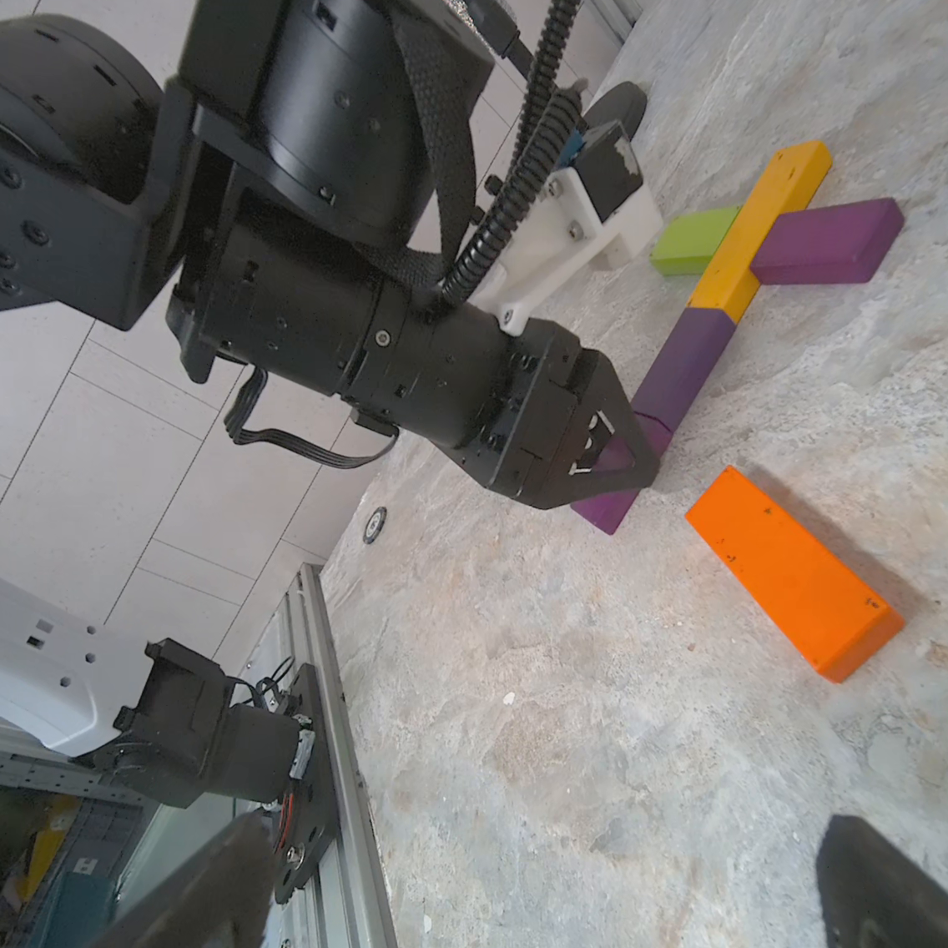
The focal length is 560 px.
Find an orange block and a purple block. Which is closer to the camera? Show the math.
Orange block: at (839, 622), depth: about 18.0 cm
Purple block: at (833, 243), depth: about 24.9 cm
Compare the depths: 18.0 < 24.9
Closer: orange block
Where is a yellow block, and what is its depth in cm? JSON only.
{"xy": [799, 166], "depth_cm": 28.9}
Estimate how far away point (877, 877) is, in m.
0.08
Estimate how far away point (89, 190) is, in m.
0.16
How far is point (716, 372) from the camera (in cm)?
29.7
